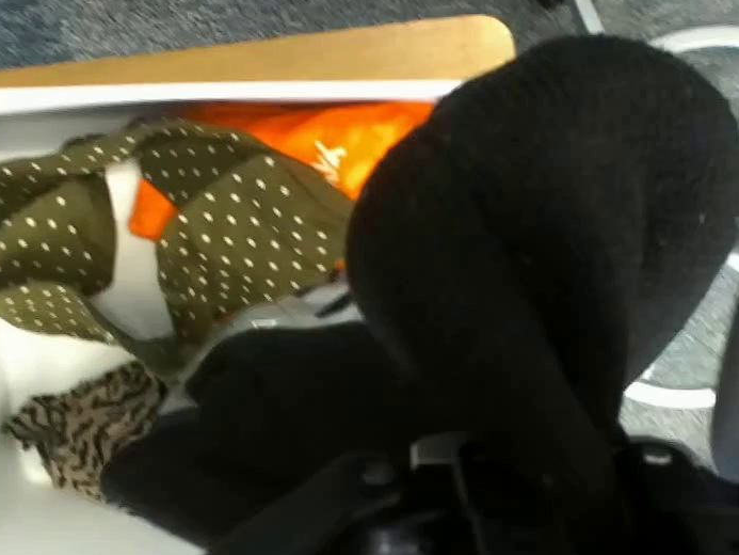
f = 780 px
- How far apart are pixel 73,266 and pixel 490,509 in real space, point to point?
[a] 24.5cm [b] 89.8cm [c] 172.0cm [d] 46.9cm
- [d] 46.9cm
- From the camera's point of view, is pixel 189,24 or pixel 125,117 farther away?
[a] pixel 189,24 [b] pixel 125,117
- [a] pixel 189,24
- Which one's further back, pixel 73,266 or pixel 303,545?
[a] pixel 303,545 [b] pixel 73,266
- [b] pixel 73,266
